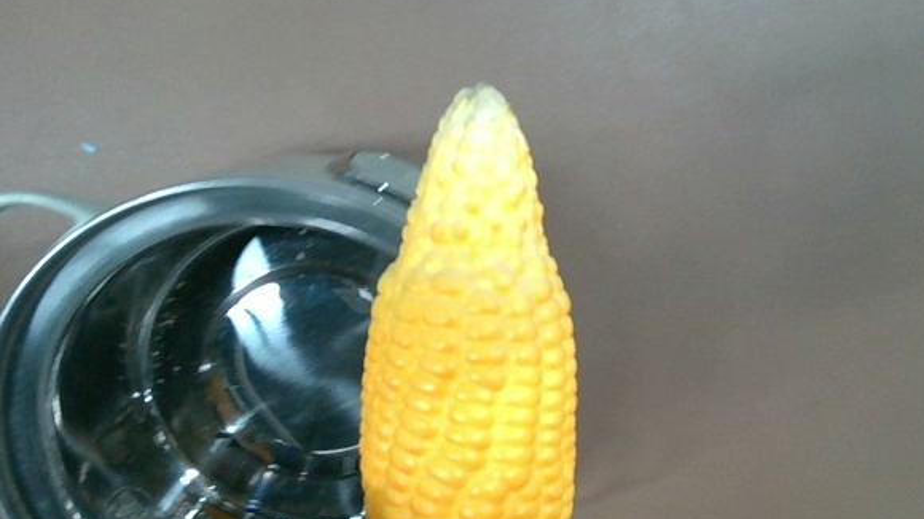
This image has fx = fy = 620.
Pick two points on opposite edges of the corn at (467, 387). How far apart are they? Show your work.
Real span ~ 4.2 cm
Edges: (363, 385), (575, 391)
Span in pixels = sqrt((575 - 363)**2 + (391 - 385)**2) = 212 px
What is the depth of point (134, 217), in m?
0.233
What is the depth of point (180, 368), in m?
0.343
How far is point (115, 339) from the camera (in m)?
0.299
